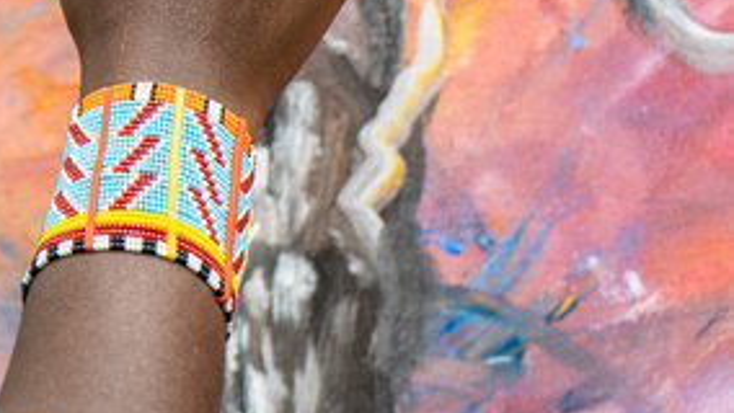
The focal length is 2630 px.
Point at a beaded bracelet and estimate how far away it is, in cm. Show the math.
Position in the image: (153, 184)
Edges: (63, 161), (251, 207)
Size in pixels = sqrt((251 - 63)^2 + (207 - 161)^2) = 194 px
Actual size: about 6.1 cm
Depth = focal length * actual size / size in pixels = 2630 * 6.1 / 194 = 82.7 cm
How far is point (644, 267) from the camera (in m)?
1.087
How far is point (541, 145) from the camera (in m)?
1.117
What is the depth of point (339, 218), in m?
1.142
